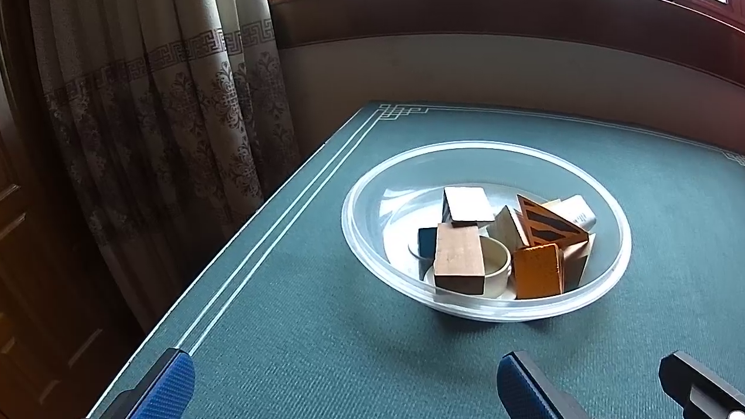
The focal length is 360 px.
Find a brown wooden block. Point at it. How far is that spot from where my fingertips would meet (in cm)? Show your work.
Where the fingertips would meet: pixel (342, 338), depth ≈ 13.1 cm
Brown wooden block: pixel (458, 254), depth ≈ 19.5 cm
Forward = object depth − fingertip depth = 19.5 − 13.1 = 6.4 cm
Right of the fingertips ≈ 6.5 cm
Down from the fingertips ≈ -3.0 cm
Distance = √(forward² + right² + down²) = √(6.4² + 6.5² + (-3.0)²) = 9.6 cm
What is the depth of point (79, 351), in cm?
89.4
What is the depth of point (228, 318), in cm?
24.1
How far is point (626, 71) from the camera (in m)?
0.410
